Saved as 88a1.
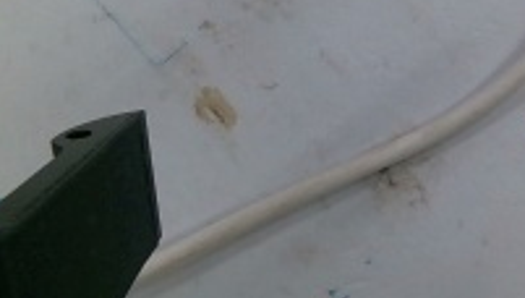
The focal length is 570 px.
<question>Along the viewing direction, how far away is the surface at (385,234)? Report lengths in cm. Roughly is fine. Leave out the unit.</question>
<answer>19</answer>
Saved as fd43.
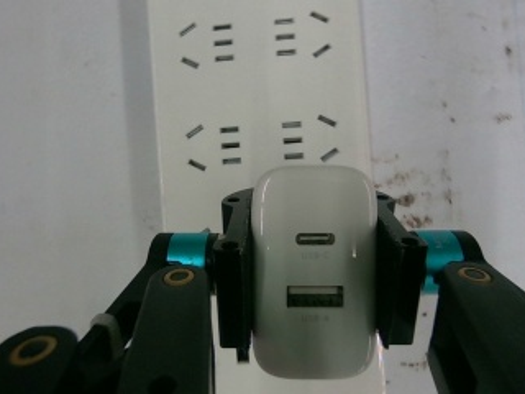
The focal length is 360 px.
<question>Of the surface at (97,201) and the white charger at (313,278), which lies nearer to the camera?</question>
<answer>white charger at (313,278)</answer>
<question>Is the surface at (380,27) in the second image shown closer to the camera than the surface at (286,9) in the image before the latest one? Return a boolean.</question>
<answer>True</answer>
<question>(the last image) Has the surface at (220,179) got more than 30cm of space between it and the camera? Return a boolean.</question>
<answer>False</answer>
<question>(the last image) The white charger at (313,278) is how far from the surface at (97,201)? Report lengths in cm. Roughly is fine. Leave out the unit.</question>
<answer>13</answer>
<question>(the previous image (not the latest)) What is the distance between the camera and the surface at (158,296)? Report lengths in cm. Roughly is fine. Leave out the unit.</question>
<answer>20</answer>
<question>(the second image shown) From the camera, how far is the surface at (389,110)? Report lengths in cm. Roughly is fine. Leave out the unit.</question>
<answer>17</answer>
